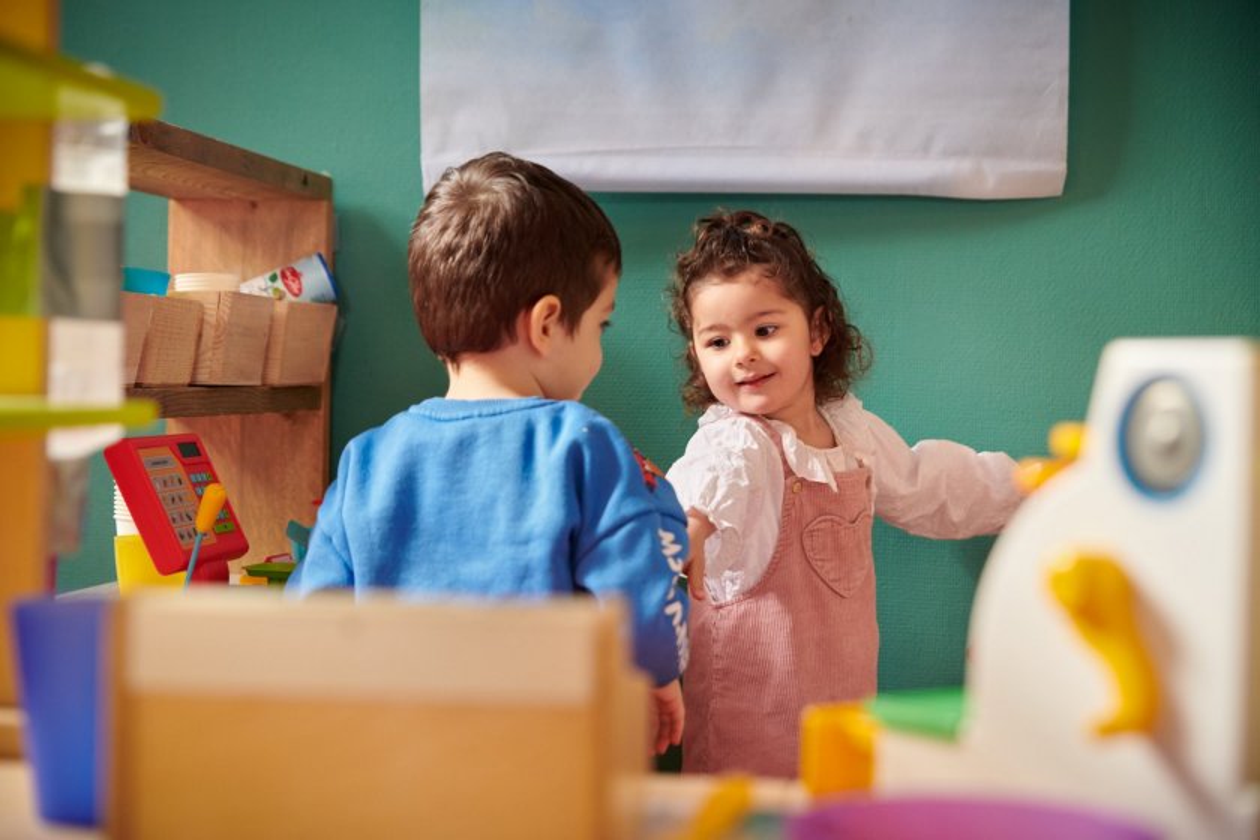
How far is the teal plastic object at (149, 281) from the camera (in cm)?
162.9
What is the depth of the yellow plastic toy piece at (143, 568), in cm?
170.0
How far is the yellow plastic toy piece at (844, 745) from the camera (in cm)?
81.2
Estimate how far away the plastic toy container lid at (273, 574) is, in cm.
176.0
